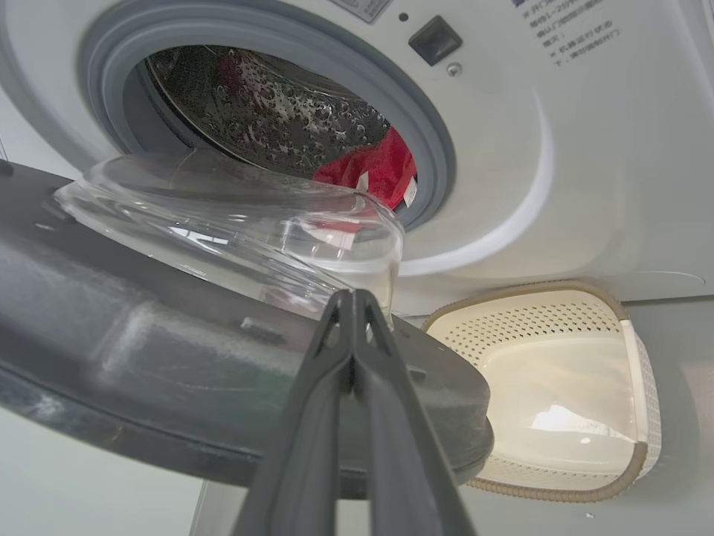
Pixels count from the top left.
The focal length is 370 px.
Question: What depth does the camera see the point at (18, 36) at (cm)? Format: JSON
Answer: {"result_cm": 20.0}

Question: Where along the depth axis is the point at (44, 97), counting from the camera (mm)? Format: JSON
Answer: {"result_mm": 243}

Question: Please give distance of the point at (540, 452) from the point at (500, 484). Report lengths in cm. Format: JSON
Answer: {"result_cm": 6.1}

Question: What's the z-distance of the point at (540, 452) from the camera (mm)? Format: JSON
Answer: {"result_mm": 430}

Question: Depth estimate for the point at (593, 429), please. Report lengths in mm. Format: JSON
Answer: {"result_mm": 402}

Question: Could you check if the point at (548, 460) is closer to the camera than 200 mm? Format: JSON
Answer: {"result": false}

